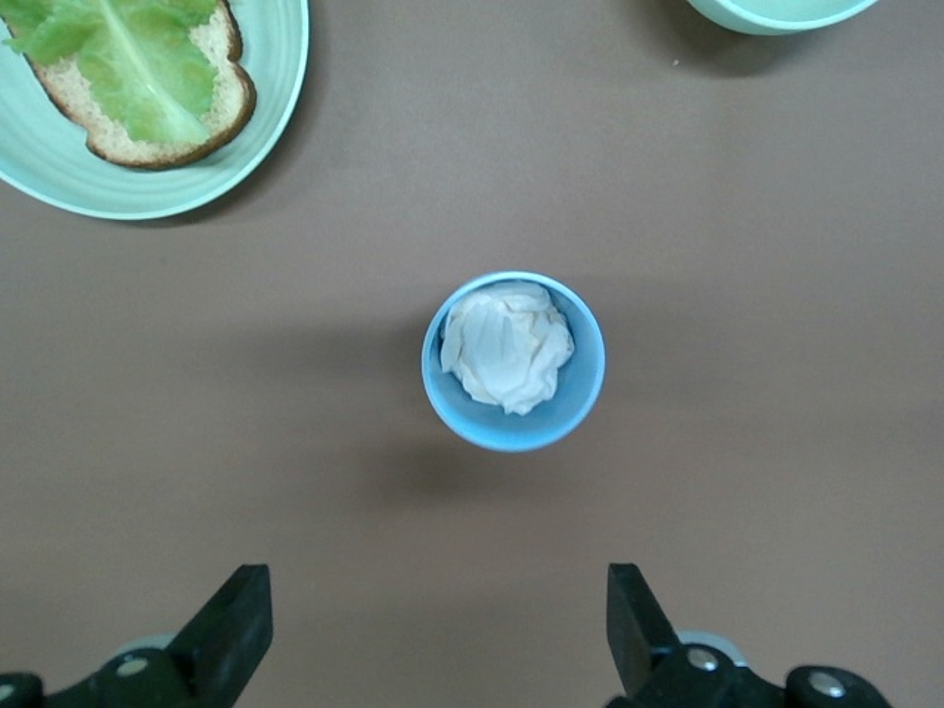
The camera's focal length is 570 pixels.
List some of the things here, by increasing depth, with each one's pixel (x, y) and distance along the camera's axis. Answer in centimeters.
green lettuce leaf: [139, 59]; 26.2 cm
blue bowl: [581, 378]; 27.3 cm
bread slice: [220, 39]; 28.8 cm
white cream: [506, 344]; 29.4 cm
mint green plate: [44, 155]; 30.1 cm

